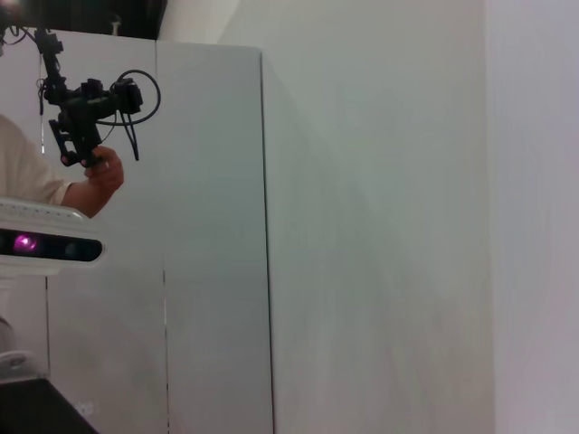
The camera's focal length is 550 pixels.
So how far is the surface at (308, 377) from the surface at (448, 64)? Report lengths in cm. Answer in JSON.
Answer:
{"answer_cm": 84}
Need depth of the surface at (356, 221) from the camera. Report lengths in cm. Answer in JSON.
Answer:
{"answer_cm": 120}
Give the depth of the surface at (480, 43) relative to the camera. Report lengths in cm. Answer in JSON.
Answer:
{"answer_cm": 86}
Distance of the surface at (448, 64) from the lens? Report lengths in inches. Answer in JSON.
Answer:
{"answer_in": 37}
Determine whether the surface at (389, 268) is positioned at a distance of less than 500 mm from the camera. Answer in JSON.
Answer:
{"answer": false}
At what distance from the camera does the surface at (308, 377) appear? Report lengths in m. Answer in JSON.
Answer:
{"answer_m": 1.39}
